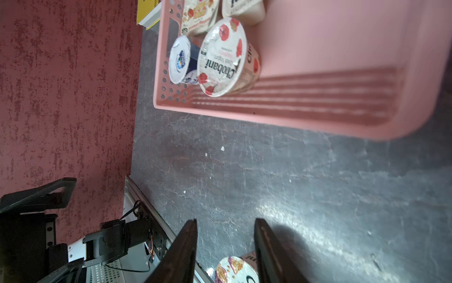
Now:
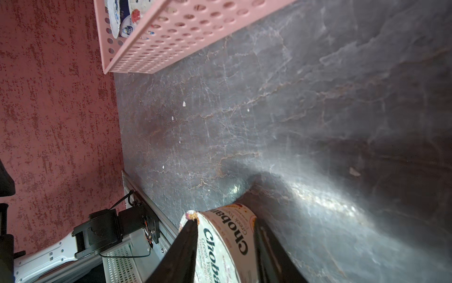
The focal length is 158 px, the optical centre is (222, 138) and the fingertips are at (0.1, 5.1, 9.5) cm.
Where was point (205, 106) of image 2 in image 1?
[246, 160]
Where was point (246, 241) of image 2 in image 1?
out of view
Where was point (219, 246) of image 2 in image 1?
out of view
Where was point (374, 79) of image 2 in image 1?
[397, 202]
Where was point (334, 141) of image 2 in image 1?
[363, 232]
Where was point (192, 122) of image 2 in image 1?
[228, 167]
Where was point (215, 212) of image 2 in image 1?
[252, 258]
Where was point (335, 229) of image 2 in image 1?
out of view
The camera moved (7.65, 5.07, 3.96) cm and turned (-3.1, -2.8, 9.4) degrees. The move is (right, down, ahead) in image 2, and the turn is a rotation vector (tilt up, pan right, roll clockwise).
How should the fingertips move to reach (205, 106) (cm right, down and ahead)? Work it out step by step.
Match in image 1: (246, 160)
Lens distortion: small
Corrected for the turn = (246, 160) rotated by (3.1, 2.8, -9.4) degrees = (256, 147)
Parallax in x = 256 - 205 = 51 px
Pixels from centre = 256 - 222 = 34 px
Depth = (focal length * move right - pixels from centre * move ahead) / parallax = (158 * 7.65 - 34 * 3.96) / 51 = (1208.7 - 134.64) / 51 = 1074.06 / 51 = 21.1 cm
Right of the camera ~ -2.3 cm
Down from the camera ~ -4.0 cm
Offset = (right, down, depth) - fingertips = (-2.3, -4.0, 21.1) - (0.1, 5.1, 9.5) = (-2.4, -9.1, 11.6) cm
Would closing now pinch that exact spot? no
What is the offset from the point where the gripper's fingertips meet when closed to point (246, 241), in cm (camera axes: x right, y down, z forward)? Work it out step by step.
Match in image 1: out of view, so can't triangulate
Depth ~ 13.6 cm
Right of the camera ~ 2.1 cm
Down from the camera ~ 8.3 cm
Offset = (right, down, depth) - fingertips = (2.1, 8.3, 13.6) - (0.1, 5.1, 9.5) = (2.0, 3.2, 4.1) cm
Would closing now pinch that exact spot? no
